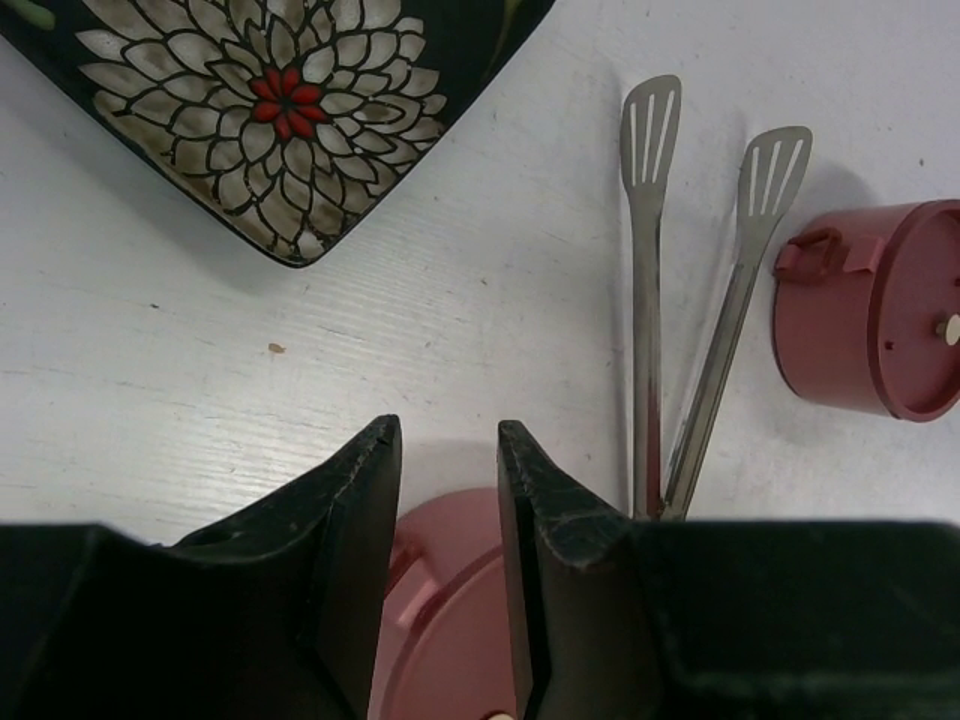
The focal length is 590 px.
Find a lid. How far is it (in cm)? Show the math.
Position in the image: (915, 303)
Edges: (914, 210), (914, 420)
Size in pixels = 420 − 210 = 210 px
Real size ≈ 13.4 cm
Depth = focal length × real size / size in pixels = 590 × 13.4 / 210 = 37.6 cm
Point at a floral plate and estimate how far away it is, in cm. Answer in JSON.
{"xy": [285, 111], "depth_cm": 23.3}
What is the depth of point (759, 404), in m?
0.41
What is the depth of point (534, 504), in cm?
8.9
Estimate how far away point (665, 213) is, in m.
0.35
